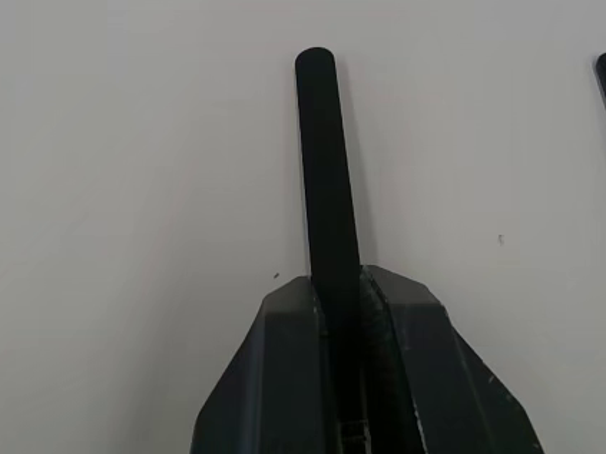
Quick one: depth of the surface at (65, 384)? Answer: The depth is 95 mm.
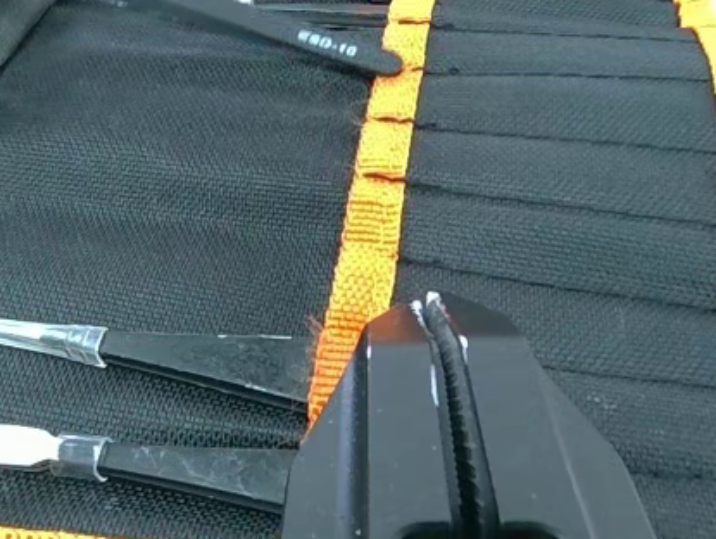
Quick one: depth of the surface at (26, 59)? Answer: The depth is 153 mm.
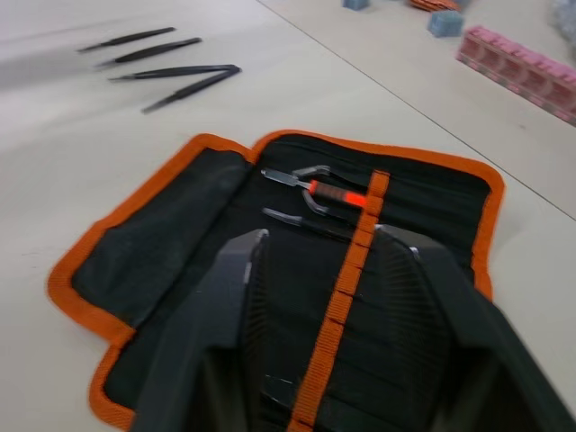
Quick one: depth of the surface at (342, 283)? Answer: The depth is 183 mm.
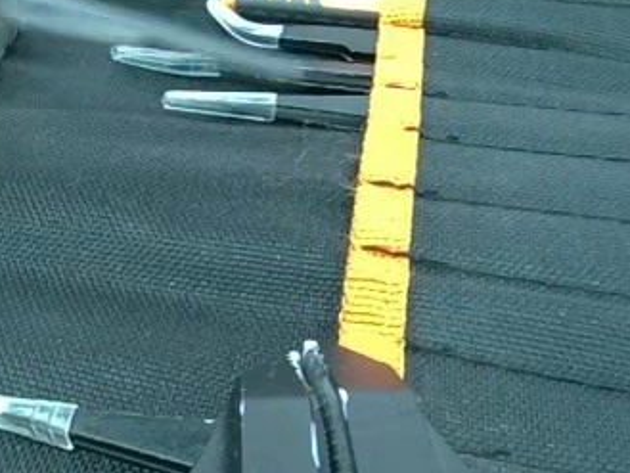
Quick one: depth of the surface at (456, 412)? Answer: The depth is 104 mm.
